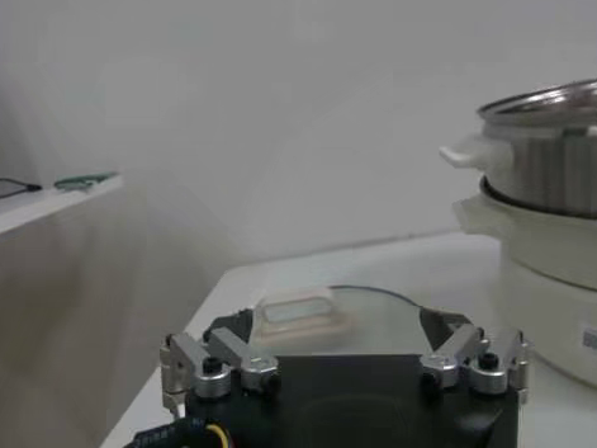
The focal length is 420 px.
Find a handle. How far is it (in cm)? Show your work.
Position in the image: (482, 154)
Opposite edges: (440, 153), (512, 153)
Size in pixels = 512 - 440 = 72 px
Physical size: about 6.0 cm
Depth = focal length * physical size / size in pixels = 420 * 6.0 / 72 = 35.0 cm
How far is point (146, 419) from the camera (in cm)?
39.1
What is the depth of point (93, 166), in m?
0.75
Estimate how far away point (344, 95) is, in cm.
67.5
